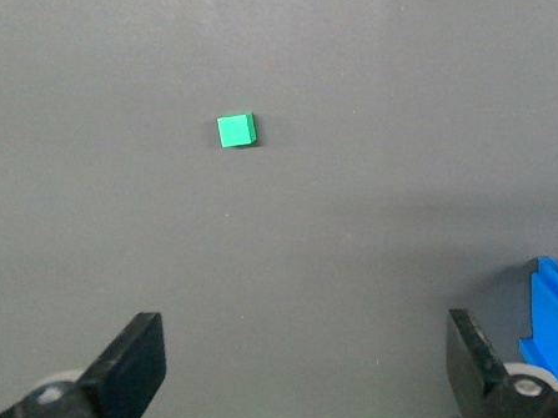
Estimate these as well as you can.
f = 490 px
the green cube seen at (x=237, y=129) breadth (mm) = 41
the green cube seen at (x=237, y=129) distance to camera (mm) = 576
